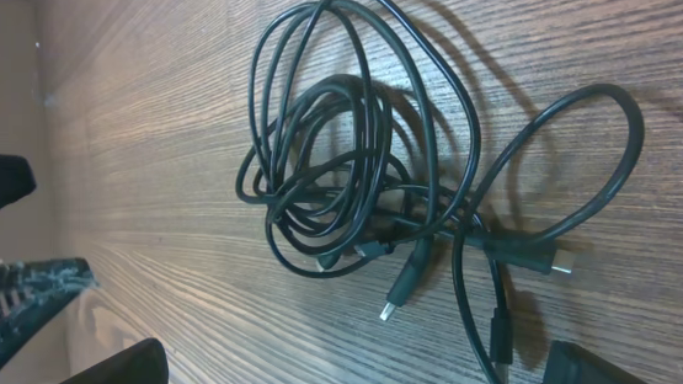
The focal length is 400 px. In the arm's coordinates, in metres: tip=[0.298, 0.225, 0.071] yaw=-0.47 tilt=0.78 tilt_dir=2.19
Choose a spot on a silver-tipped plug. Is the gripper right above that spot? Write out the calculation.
Silver-tipped plug: at (393, 307)
Where the gripper would land: (498, 290)
Gap right in the picture: about -0.050 m
Gap up in the picture: about -0.018 m
Picture right, in the arm's axes = (cos(yaw), sin(yaw)) = (cos(-0.47), sin(-0.47)) = (0.892, -0.453)
Picture up, in the arm's axes = (-sin(yaw), cos(yaw)) = (0.453, 0.892)
Move = gap right * picture right + gap up * picture up = -0.050 * (0.892, -0.453) + (-0.018) * (0.453, 0.892) = (-0.053, 0.007) m
New position = tip + move = (0.298, 0.225) + (-0.053, 0.007) = (0.245, 0.232) m
Distance to move = sqrt((-0.053)^2 + 0.007^2) = 0.053 m
Lined up (within 0.02 m)? 0.053 >= 0.02, so no
